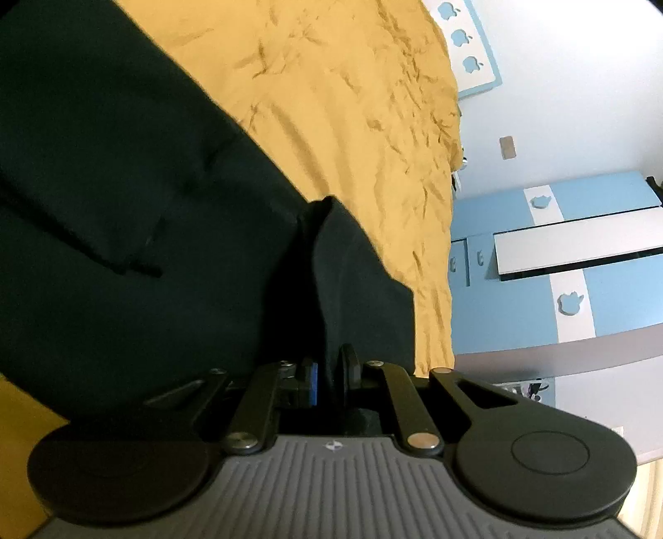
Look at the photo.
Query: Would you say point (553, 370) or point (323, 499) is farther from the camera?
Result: point (553, 370)
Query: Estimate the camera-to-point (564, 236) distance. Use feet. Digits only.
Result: 5.1
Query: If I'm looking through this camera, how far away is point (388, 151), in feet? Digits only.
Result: 1.5
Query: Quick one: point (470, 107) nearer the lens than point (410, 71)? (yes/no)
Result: No.
